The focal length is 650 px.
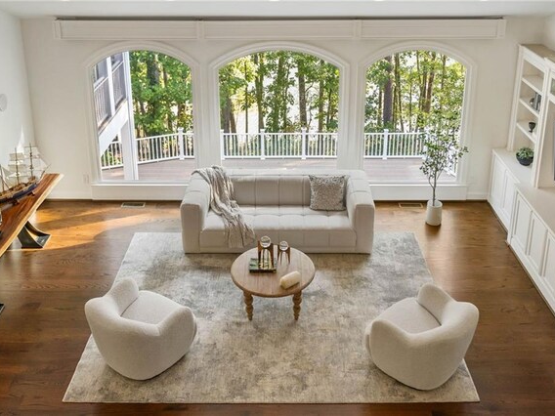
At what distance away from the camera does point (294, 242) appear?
7051mm

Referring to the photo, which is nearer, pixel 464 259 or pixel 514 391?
pixel 514 391

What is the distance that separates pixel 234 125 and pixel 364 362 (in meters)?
4.37

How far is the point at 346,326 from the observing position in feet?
19.0

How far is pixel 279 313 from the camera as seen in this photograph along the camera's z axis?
5.96 metres

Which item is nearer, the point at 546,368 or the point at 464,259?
the point at 546,368

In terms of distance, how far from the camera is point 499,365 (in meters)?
5.29

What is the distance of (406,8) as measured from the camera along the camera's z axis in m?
7.36

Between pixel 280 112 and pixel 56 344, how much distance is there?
4.43 metres

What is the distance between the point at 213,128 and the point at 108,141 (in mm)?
1609

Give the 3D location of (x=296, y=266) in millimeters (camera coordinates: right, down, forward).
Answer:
(176, 536, 5980)

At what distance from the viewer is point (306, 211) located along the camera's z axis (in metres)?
7.41

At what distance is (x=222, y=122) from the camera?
8.67 meters

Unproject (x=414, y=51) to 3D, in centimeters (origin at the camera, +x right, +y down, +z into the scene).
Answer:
(175, -200, 825)

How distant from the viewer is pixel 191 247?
7.10 m

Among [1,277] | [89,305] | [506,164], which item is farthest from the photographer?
[506,164]

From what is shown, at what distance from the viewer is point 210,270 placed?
6.79 m

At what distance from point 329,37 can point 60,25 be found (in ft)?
10.7

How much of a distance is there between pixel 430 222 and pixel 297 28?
2.87 meters

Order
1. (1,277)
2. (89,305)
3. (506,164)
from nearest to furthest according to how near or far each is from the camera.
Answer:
(89,305), (1,277), (506,164)

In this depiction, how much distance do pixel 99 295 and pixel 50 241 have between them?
1.51 meters

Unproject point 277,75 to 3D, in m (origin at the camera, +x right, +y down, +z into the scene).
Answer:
(0.01, -1.73, 8.48)
